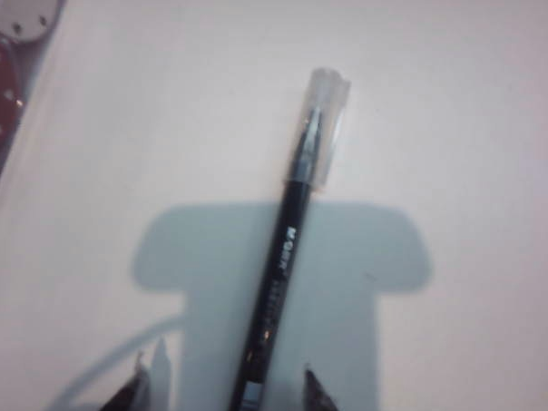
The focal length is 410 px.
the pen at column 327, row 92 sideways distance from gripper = 3 cm to the right
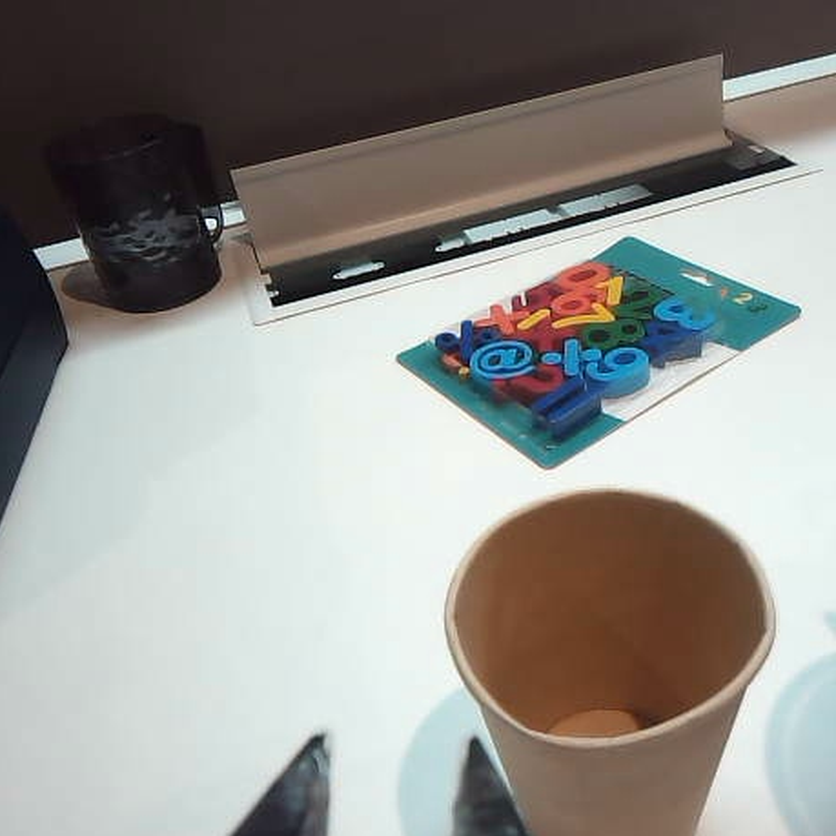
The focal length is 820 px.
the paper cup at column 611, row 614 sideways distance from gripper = 5 cm to the right
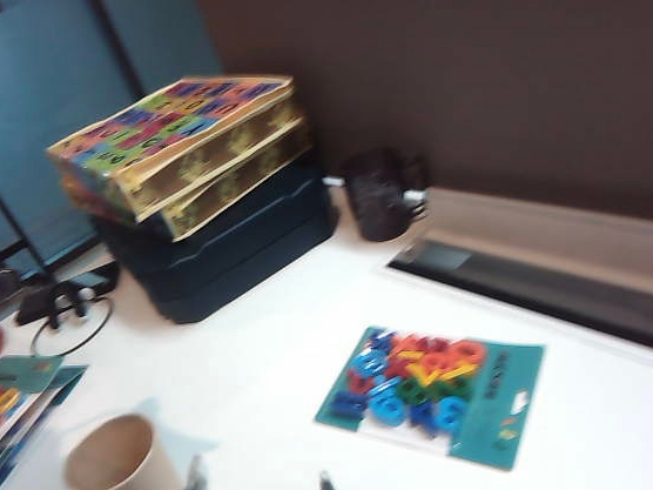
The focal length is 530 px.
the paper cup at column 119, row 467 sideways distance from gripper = 16 cm to the left
